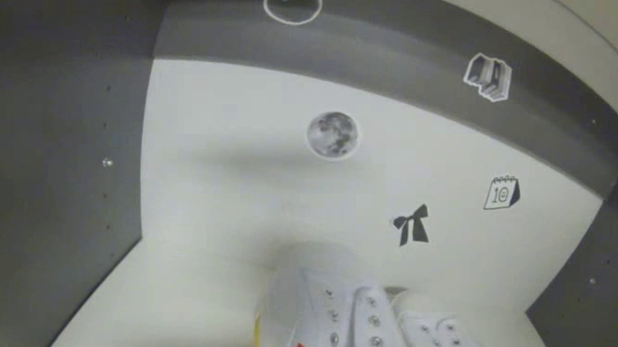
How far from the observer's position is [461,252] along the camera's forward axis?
232mm

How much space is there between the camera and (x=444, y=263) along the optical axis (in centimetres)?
23.6

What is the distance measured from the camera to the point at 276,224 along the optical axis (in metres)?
0.227

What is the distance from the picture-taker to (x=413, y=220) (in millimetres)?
224

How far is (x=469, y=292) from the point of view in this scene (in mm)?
245

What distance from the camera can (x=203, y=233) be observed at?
0.753 feet

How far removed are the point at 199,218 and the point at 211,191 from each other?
0.029 m

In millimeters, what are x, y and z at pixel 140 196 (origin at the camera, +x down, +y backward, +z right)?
(16, -219, -140)

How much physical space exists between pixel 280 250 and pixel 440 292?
0.162m

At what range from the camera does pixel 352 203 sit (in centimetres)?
22.1

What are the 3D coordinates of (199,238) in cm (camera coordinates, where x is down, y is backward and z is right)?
(5.9, -23.2, -9.2)

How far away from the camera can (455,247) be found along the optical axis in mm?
231

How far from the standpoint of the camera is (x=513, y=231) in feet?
0.738

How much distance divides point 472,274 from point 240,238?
21.9cm

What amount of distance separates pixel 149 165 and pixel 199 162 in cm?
4.4

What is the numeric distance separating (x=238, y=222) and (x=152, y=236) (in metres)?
0.084

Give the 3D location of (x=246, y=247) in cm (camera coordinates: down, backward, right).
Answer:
(6.9, -23.3, -5.2)
